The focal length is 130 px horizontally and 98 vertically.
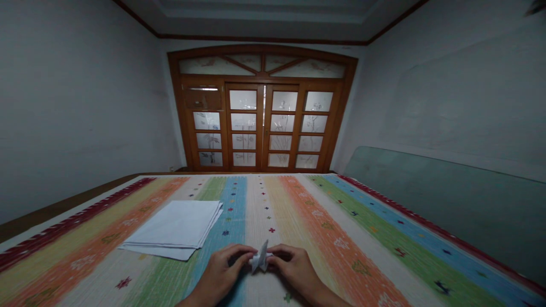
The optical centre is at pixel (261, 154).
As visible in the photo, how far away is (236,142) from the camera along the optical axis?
2.37 m

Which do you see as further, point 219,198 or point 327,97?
point 327,97

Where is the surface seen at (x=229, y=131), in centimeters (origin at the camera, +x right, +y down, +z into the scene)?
(-53.7, -50.9, 224.8)

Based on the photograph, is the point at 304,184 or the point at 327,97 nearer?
the point at 304,184

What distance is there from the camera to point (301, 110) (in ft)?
6.72

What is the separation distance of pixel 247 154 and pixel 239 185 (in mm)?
1784

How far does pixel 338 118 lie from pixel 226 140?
75.59 inches

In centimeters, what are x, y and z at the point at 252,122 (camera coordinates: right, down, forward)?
(-15.0, -67.9, 215.3)

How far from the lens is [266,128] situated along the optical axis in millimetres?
2222

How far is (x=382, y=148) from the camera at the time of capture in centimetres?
155.9

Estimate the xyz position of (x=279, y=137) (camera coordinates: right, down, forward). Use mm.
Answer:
(317, -398, 2329)

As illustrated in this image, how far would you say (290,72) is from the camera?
1855 mm

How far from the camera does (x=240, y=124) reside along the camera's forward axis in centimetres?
212.8

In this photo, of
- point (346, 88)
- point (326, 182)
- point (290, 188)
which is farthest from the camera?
point (346, 88)

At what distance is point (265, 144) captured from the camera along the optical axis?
2361mm

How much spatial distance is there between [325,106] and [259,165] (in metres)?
1.75

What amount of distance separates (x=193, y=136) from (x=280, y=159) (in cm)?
164.5

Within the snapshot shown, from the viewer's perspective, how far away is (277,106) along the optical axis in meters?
2.11

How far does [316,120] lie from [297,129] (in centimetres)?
36.0

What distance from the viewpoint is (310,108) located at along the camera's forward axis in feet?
6.66

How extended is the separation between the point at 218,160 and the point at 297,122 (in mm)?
1700

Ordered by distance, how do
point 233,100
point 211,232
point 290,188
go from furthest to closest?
point 233,100 > point 290,188 > point 211,232

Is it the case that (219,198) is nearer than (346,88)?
Yes
